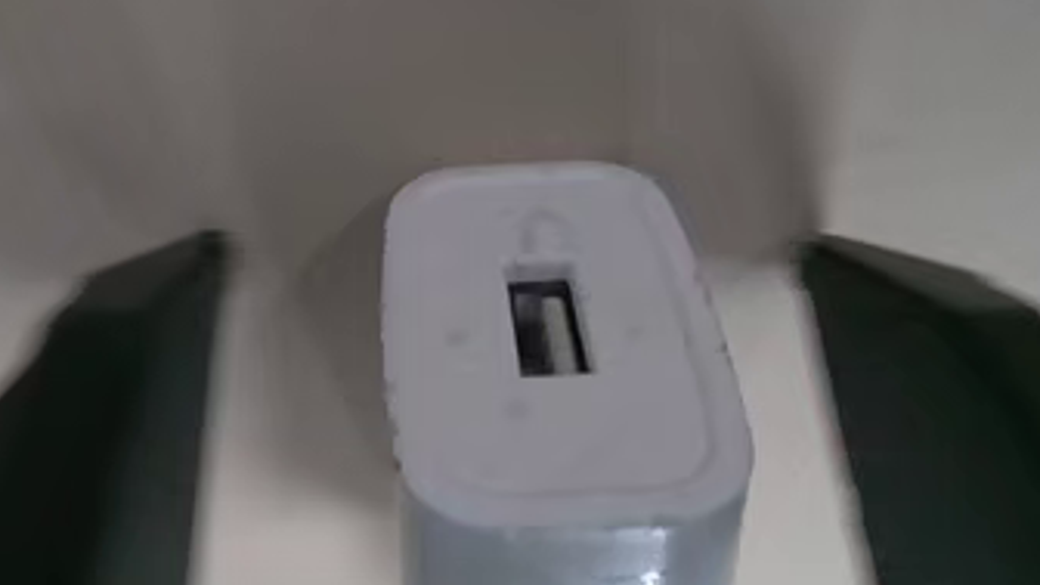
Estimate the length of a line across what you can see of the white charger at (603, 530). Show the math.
True span: about 2.2 cm
Edges: (404, 546), (741, 520)
Apparent span = sqrt((741 - 404)^2 + (546 - 520)^2) = 338 px
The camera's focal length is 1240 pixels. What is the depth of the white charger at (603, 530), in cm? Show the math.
Depth = focal length * true span / apparent span = 1240 * 2.2 / 338 = 8.1 cm
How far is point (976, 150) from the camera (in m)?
0.100
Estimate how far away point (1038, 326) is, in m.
0.080
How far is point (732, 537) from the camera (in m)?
0.082
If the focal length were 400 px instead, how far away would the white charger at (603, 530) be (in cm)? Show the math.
Depth = focal length * true span / apparent span = 400 * 2.2 / 338 = 2.6 cm
